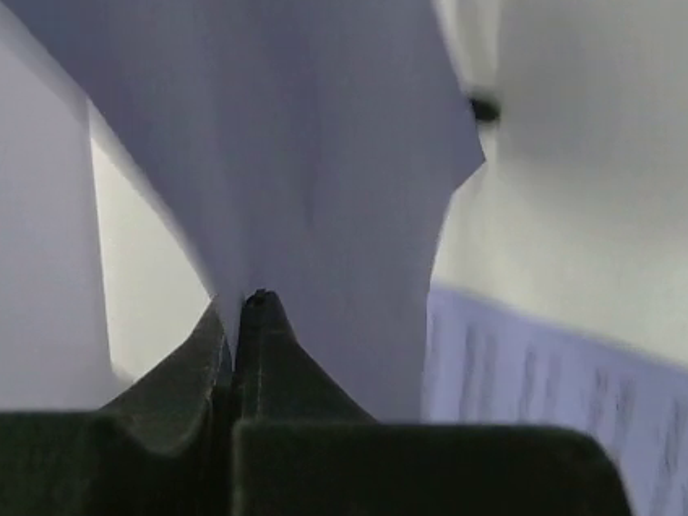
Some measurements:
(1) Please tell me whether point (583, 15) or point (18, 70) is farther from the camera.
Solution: Point (18, 70).
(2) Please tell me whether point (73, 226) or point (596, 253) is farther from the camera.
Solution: Point (73, 226).
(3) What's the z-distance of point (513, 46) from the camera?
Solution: 14.7 inches.
